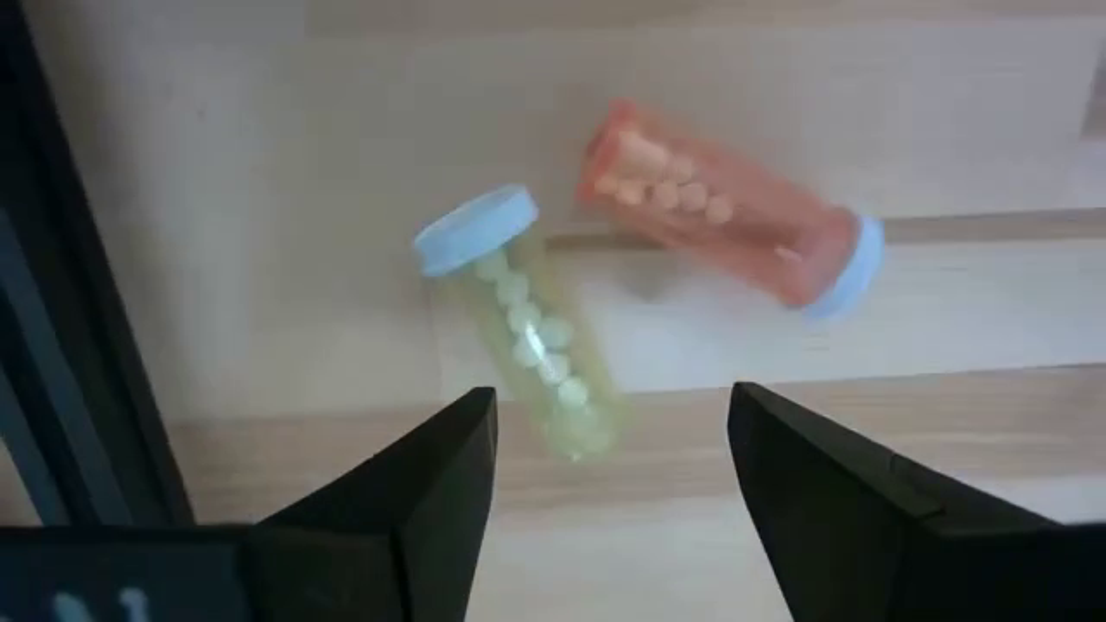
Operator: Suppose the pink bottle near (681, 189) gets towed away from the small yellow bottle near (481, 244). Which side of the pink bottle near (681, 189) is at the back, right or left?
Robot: left
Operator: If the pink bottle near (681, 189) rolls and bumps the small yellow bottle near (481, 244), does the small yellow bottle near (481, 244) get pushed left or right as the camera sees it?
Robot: left
